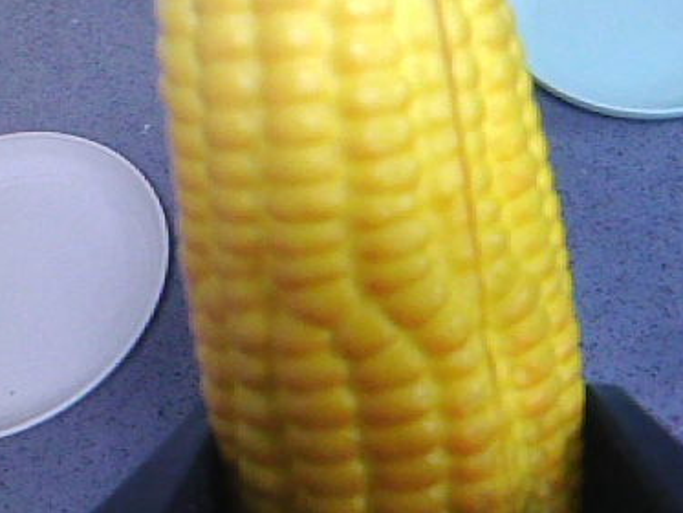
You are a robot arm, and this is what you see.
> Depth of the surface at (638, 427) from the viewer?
9.8 cm.
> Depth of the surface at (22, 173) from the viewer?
55.5 cm.
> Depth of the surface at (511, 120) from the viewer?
9.1 cm.
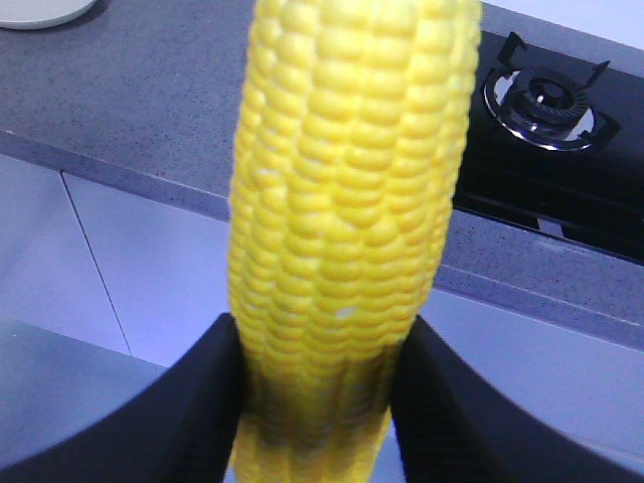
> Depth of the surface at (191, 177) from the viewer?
51.7 cm.
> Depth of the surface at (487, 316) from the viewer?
55.8 cm.
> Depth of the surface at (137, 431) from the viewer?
7.2 cm.
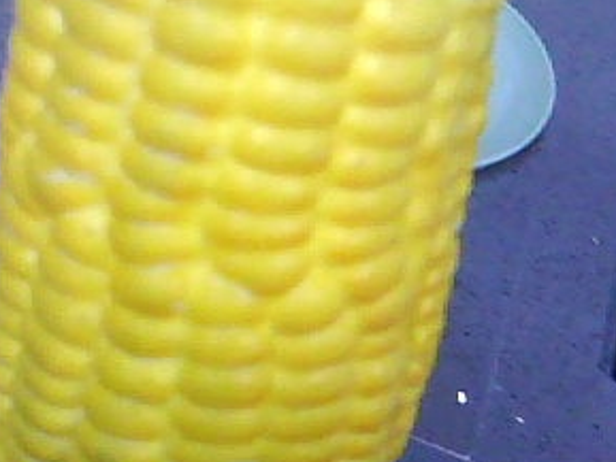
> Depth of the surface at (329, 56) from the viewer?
7.9 cm.
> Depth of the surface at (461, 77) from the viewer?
8.7 cm.
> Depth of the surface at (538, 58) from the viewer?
68.4 cm.
